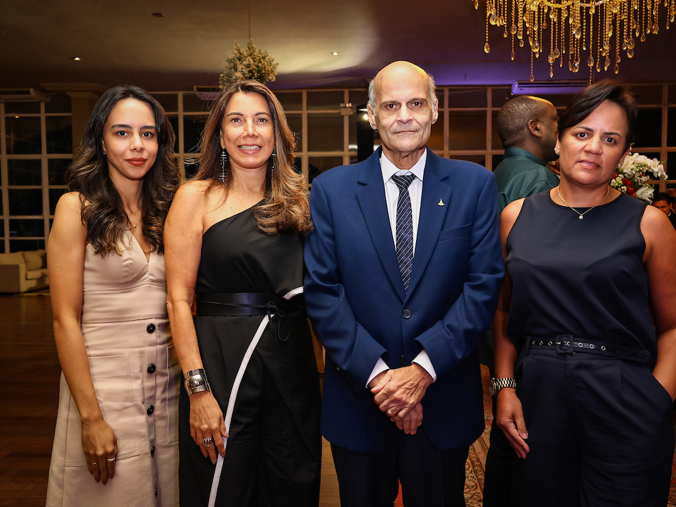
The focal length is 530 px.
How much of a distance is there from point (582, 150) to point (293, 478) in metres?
1.36

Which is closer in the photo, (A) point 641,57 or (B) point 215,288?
(B) point 215,288

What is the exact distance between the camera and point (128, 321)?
71.1 inches

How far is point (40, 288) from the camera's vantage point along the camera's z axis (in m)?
12.4

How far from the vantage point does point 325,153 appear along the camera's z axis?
1361 cm

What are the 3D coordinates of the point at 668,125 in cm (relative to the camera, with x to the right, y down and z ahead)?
(787, -305, 1256)

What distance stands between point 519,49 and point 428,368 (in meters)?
9.69

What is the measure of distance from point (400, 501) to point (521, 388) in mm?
1487

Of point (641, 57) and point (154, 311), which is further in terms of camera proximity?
point (641, 57)

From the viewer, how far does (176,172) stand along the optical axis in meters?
2.07

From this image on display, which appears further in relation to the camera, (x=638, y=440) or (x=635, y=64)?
(x=635, y=64)

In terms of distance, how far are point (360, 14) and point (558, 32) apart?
311 cm

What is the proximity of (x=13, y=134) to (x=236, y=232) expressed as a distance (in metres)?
15.3

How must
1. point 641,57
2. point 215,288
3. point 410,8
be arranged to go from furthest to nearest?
point 641,57, point 410,8, point 215,288

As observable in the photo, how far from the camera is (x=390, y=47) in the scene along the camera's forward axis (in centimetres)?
936

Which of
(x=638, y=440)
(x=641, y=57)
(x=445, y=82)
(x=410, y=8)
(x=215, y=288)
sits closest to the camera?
(x=638, y=440)

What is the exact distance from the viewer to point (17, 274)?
1129 centimetres

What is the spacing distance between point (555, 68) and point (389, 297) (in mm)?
10877

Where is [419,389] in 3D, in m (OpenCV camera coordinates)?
(0.23, 0.39, 1.53)

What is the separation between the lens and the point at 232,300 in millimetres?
1732

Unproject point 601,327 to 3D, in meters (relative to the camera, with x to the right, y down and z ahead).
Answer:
(0.76, 0.21, 1.52)

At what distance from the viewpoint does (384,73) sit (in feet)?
5.49

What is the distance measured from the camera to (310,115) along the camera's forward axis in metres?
13.3
